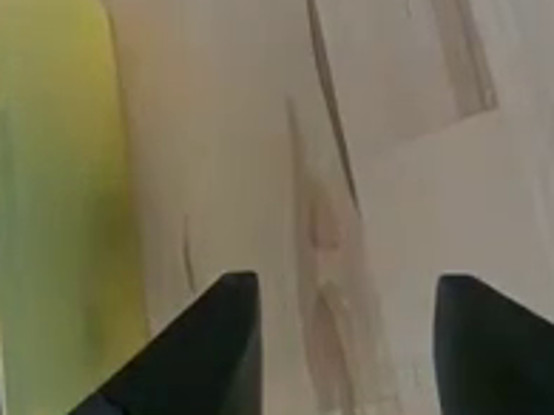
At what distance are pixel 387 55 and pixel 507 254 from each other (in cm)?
6.6

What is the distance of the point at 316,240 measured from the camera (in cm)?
25.4

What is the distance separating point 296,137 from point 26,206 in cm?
7.8

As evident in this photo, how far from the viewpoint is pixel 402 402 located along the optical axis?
23.3 cm

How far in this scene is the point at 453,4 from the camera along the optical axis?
24.8 centimetres

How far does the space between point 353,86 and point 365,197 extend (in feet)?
0.107

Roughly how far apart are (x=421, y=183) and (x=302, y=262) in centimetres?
4.0

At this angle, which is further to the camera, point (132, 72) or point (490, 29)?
point (132, 72)

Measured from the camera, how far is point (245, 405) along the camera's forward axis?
0.085 meters

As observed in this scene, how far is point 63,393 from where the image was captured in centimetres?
23.4

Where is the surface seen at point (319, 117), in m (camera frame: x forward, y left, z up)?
(0.262, -0.012, 0.026)

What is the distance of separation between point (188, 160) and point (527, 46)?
0.106 metres

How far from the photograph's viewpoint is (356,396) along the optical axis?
239 mm

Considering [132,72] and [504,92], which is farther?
[132,72]

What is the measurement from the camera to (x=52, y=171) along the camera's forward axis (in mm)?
253

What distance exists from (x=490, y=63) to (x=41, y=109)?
0.123 metres

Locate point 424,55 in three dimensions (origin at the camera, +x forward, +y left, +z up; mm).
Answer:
(250, -40, 42)

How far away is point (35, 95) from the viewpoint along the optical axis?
25.5cm

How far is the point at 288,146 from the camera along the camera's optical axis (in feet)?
0.870

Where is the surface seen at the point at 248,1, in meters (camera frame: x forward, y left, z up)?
(0.284, 0.009, 0.064)
